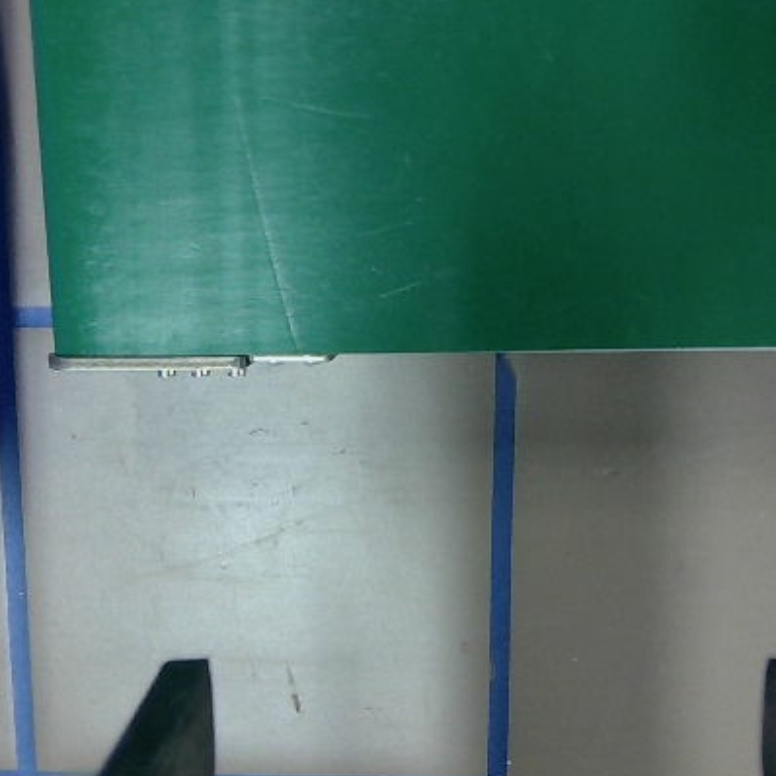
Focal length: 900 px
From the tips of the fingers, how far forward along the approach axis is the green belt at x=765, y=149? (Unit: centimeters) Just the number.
20.6
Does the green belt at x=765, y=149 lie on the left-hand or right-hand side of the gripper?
right
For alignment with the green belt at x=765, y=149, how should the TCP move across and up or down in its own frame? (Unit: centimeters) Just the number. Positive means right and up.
(11.7, 11.4)
